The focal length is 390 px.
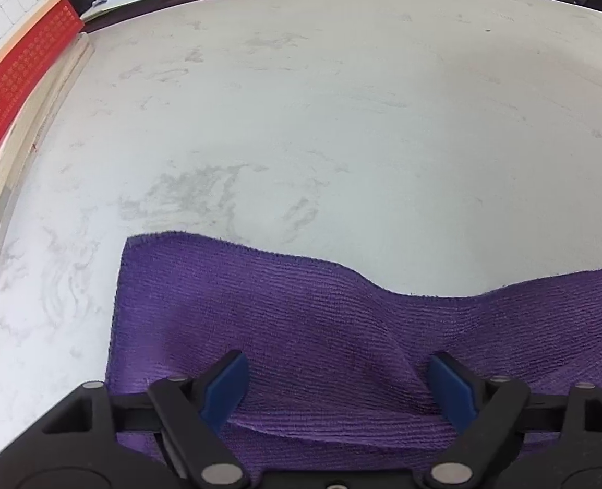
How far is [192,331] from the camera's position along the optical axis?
0.516 feet

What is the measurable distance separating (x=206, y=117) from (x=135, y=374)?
163mm

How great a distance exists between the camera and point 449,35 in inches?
10.63

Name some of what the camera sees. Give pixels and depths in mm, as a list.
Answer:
- white marble table (355, 119): 225 mm
- purple towel (381, 328): 150 mm

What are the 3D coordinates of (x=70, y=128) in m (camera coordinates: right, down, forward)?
(-0.182, -0.092, 0.258)

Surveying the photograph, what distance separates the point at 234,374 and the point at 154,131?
183 millimetres

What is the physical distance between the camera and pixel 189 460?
63mm

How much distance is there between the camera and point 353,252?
18.1 centimetres

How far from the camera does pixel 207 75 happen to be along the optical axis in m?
0.26

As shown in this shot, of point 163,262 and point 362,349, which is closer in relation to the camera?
point 362,349

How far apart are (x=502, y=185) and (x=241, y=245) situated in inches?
5.58

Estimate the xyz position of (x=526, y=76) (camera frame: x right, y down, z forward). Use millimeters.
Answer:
(166, -131, 241)

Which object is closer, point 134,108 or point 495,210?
point 495,210

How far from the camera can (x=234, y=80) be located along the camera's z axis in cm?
25.7

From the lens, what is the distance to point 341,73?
0.819ft

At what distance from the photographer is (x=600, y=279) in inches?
6.02

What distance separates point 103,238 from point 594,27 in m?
0.51

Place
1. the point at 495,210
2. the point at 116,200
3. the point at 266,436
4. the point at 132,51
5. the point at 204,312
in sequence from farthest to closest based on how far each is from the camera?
the point at 132,51 > the point at 116,200 > the point at 495,210 > the point at 204,312 > the point at 266,436
